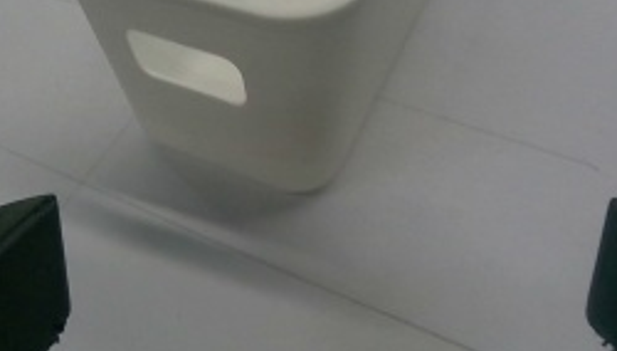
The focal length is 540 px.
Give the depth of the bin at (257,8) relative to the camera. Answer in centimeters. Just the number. 13.1
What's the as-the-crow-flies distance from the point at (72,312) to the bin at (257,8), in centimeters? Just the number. 12.9
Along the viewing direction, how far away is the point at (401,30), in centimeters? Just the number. 23.8
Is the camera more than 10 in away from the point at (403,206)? No.
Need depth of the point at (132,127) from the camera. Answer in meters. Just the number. 0.236
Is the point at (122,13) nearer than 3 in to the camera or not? No.
